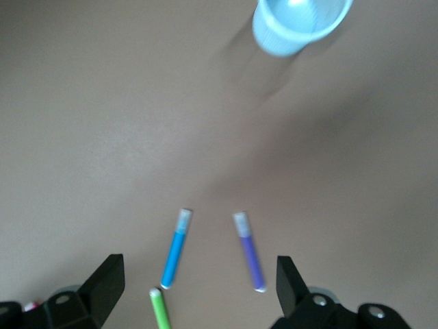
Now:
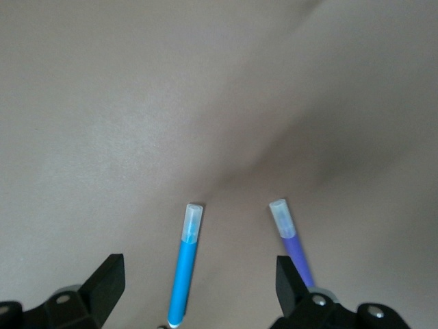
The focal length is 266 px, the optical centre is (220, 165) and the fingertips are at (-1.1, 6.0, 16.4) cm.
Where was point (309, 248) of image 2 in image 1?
[261, 244]
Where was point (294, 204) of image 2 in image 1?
[252, 216]
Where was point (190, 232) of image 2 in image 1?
[181, 226]
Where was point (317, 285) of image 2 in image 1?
[264, 271]
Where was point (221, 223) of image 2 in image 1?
[204, 224]
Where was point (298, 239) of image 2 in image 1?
[252, 238]
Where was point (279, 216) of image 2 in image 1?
[239, 223]
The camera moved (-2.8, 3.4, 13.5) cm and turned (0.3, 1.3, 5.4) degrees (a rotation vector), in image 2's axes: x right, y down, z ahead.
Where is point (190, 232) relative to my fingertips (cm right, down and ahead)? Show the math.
Match in image 1: (181, 226)
Lens distortion: small
Corrected for the turn = (181, 226) rotated by (-0.3, -1.3, -5.4) degrees = (181, 231)
Shift in x = 181 - 190 = -9 px, too small to triangulate
Estimated depth ≈ 25.3 cm
Right of the camera = (x - centre x) × depth / focal length = (190 - 220) × 25.3 / 266 = -2.9 cm
Down from the camera = (y - centre y) × depth / focal length = (232 - 165) × 25.3 / 266 = 6.4 cm
From the fingertips = (right, down, depth) - fingertips = (-2.9, 6.4, 25.3) - (-1.1, 6.0, 16.4) = (-1.8, 0.4, 8.9) cm
If I closed now, would that point be between the fingertips? no
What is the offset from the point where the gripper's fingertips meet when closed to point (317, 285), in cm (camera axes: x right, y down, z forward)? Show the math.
Match in image 1: (264, 271)
Lens distortion: small
Corrected for the turn = (264, 271) rotated by (-0.3, -1.3, -5.4) degrees = (268, 268)
Shift in x = 268 - 317 = -49 px
Pixels from centre = 268 - 220 = 48 px
Depth = (focal length × move right - pixels from centre × move ahead) / shift = (266 × (-2.8) - 48 × 13.5) / (-49) = (-744.8 - 648) / (-49) = -1392.8 / (-49) = 28.4 cm
Right of the camera ≈ 10.5 cm
Down from the camera ≈ 12.9 cm
From the fingertips = (right, down, depth) - fingertips = (10.5, 12.9, 28.4) - (-1.1, 6.0, 16.4) = (11.6, 6.9, 12.0) cm
If I closed now, would that point be between the fingertips? no
